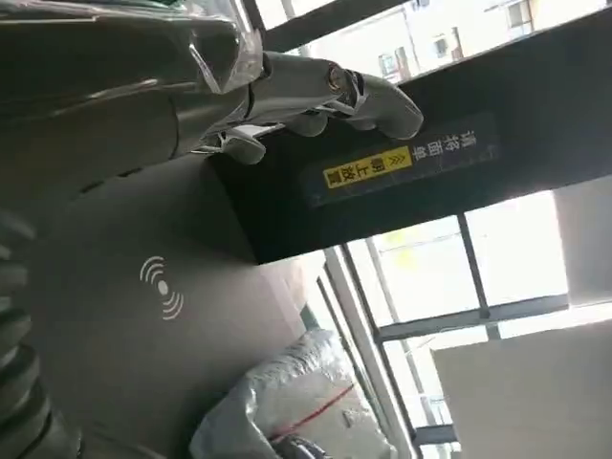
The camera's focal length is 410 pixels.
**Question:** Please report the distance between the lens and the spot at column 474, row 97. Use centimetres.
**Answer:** About 42.7 centimeters.

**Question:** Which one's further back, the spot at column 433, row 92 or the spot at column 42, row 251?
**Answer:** The spot at column 433, row 92 sits farther back.

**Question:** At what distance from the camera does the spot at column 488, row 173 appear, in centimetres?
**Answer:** The depth is 44.8 centimeters.

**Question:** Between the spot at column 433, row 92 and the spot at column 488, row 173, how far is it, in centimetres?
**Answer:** It comes to 10.8 centimeters.

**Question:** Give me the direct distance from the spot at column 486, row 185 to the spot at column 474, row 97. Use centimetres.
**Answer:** About 9.6 centimeters, straight-line.

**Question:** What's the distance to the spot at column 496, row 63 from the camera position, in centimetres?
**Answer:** Close to 41.2 centimeters.

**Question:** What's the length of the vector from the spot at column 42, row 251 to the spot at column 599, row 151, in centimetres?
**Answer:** Close to 51.0 centimeters.

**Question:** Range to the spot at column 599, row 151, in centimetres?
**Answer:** Roughly 41.0 centimeters.

